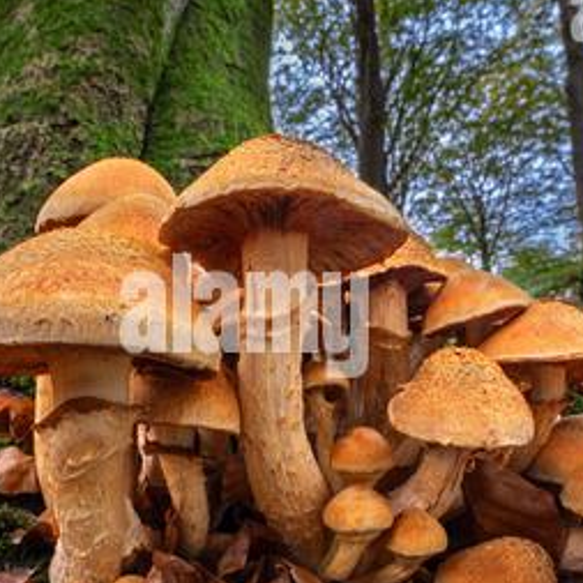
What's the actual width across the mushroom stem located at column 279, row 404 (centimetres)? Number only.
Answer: 2
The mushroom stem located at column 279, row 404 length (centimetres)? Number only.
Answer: 13
